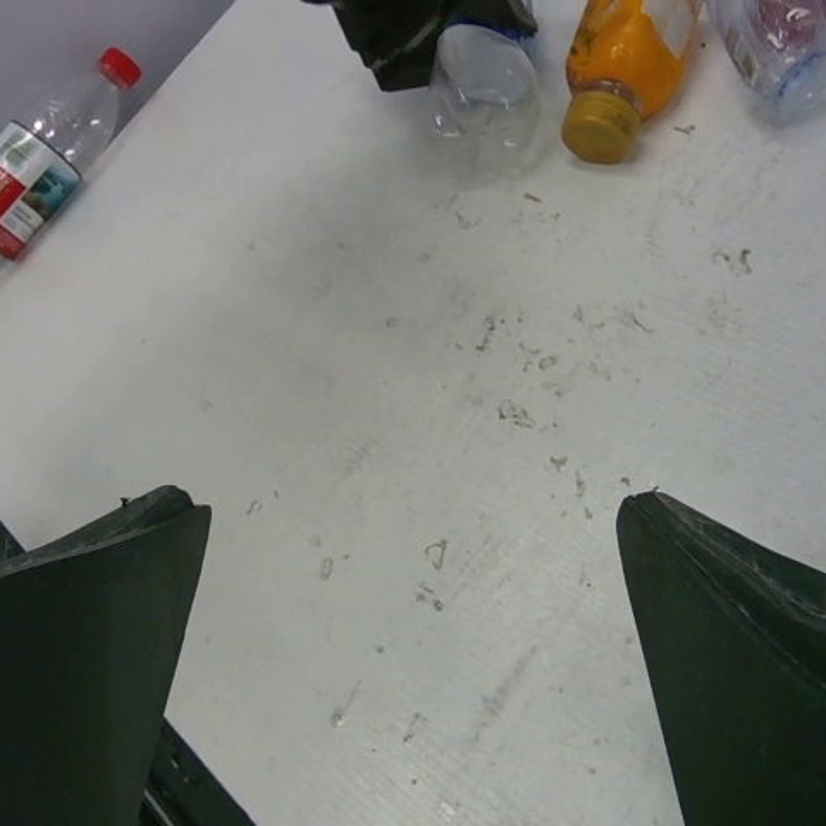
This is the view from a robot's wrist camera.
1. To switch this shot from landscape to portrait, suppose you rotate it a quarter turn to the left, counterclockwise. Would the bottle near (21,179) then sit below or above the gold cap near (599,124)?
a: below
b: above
a
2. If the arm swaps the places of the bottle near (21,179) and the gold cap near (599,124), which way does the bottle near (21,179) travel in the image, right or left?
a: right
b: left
a
